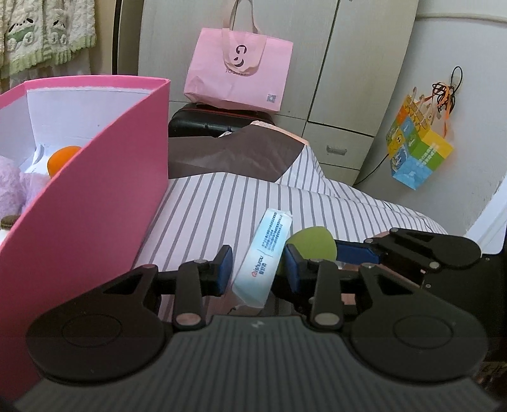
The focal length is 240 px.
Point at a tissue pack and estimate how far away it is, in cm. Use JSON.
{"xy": [265, 254], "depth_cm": 13.2}
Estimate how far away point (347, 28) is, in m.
0.667
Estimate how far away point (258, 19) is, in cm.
65.2
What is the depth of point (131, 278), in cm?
8.3
